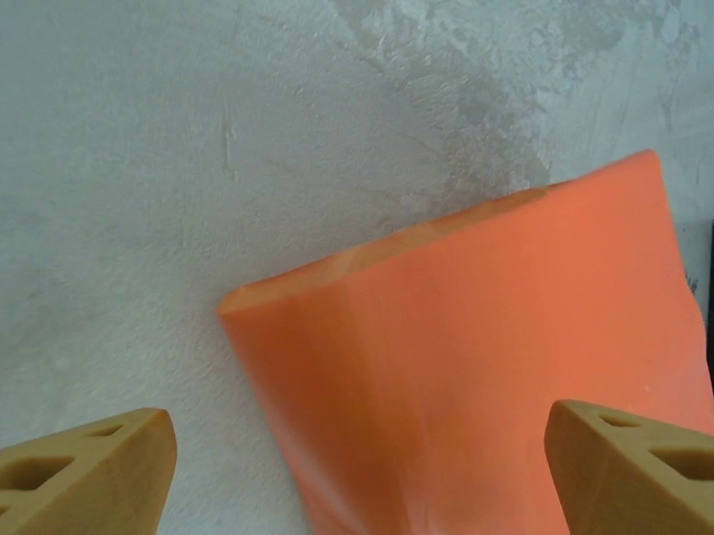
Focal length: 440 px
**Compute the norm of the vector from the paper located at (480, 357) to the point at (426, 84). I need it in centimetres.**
about 13.7 centimetres

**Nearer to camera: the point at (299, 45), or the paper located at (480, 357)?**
the paper located at (480, 357)

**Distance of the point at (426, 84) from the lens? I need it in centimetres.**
about 19.5 centimetres

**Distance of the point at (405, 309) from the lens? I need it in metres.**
about 0.094 metres

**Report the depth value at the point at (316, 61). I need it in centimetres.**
about 16.4 centimetres

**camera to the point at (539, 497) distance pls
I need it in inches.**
about 4.4 inches

